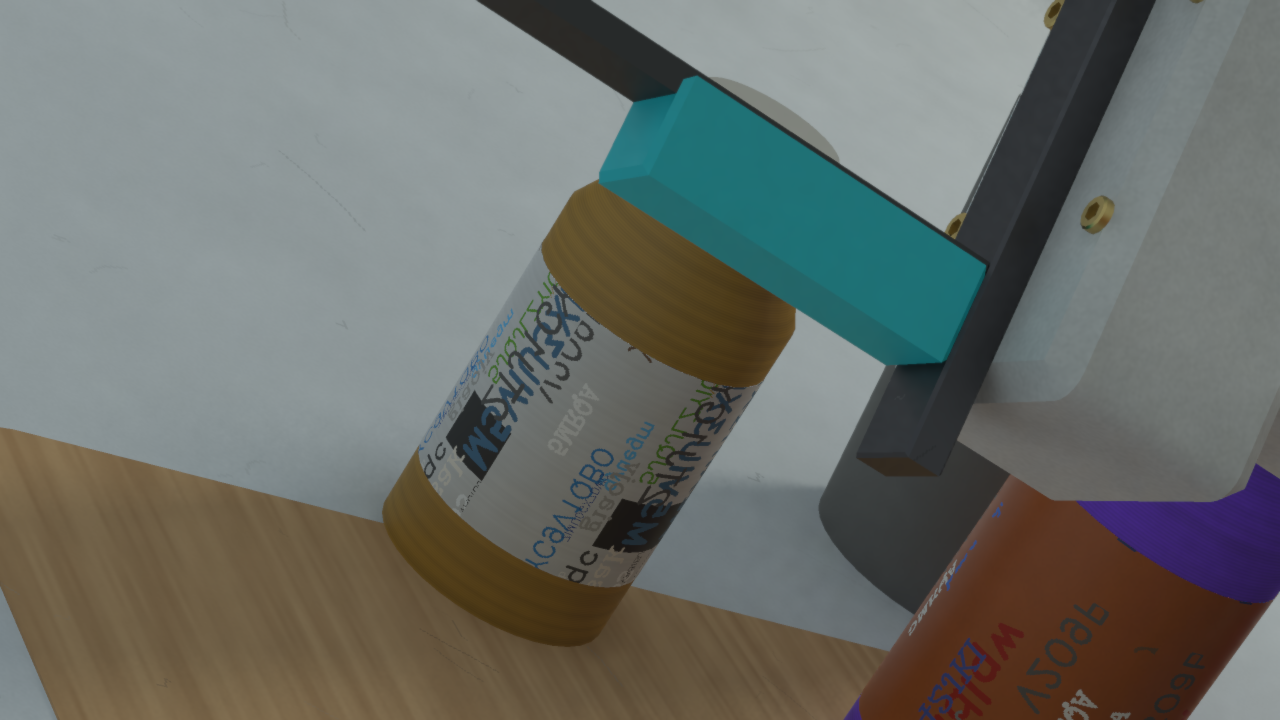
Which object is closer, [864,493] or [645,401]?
[645,401]

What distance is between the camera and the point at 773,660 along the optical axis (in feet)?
2.455

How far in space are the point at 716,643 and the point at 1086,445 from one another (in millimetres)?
287

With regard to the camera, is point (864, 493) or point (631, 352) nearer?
point (631, 352)

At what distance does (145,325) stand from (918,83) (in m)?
0.520

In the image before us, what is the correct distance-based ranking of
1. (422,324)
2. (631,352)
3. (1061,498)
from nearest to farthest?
(1061,498), (631,352), (422,324)

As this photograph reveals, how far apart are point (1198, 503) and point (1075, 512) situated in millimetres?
24

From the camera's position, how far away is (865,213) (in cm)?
45.0

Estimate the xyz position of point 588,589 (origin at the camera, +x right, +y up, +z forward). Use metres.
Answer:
(-0.010, -0.044, 0.694)

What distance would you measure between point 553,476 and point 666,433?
0.075ft

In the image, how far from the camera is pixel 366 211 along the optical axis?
84.1cm

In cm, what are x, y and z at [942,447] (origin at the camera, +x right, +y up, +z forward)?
(3.8, -1.1, 45.5)

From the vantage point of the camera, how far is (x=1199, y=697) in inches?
27.29

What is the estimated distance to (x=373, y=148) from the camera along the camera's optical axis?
0.878 m

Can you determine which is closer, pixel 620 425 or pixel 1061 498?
pixel 1061 498

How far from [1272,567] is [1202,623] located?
0.017m

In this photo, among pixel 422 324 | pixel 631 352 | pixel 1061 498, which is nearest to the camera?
pixel 1061 498

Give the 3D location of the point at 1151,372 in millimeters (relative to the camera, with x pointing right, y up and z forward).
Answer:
(64, -2, 451)

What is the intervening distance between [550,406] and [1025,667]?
0.334ft

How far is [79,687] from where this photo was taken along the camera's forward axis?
0.593 m

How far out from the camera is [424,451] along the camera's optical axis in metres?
0.700

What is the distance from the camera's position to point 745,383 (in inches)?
26.87

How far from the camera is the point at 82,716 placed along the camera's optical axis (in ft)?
1.923
